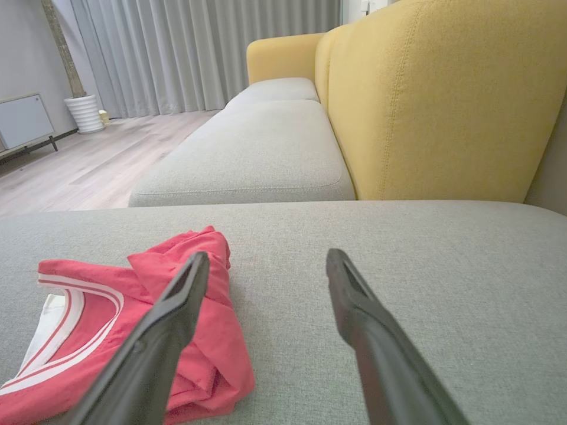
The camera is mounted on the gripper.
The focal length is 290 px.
distance camera point x=38, y=379
Use centimetres. Tell me briefly. -> About 20.4cm from the camera.
i need the depth for point x=346, y=293
Use centimetres. Tell me briefly. -> 8.8cm, roughly.
Quick one: depth of point x=171, y=195 in centimetres? Tell me briefly. -> Maybe 67.7cm.
